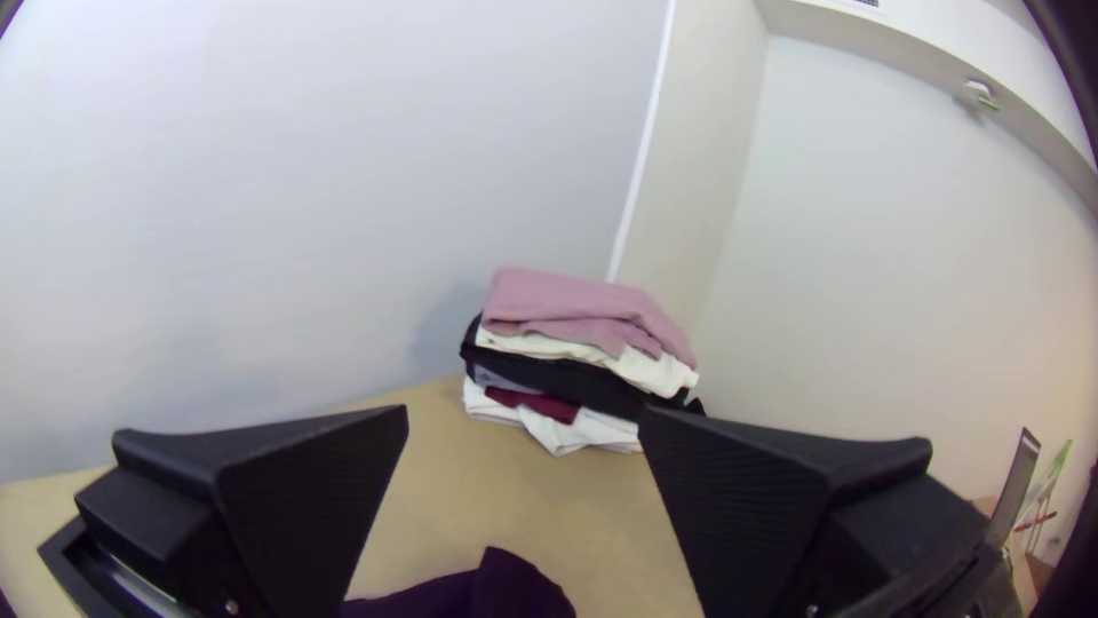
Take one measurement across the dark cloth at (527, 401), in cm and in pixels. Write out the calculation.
True size ≈ 13.8 cm
Opposite edges: (484, 390), (575, 415)
Apparent size = √((575 − 484)² + (415 − 390)²) = 94 px
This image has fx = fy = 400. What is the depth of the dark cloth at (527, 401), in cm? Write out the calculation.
Distance from the camera = focal length × true size ÷ apparent size = 400 × 13.8 ÷ 94 = 58.7 cm
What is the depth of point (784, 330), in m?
1.456
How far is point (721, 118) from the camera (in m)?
1.151
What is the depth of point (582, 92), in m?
0.708
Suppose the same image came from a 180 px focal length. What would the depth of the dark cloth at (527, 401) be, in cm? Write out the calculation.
Distance from the camera = focal length × true size ÷ apparent size = 180 × 13.8 ÷ 94 = 26.4 cm
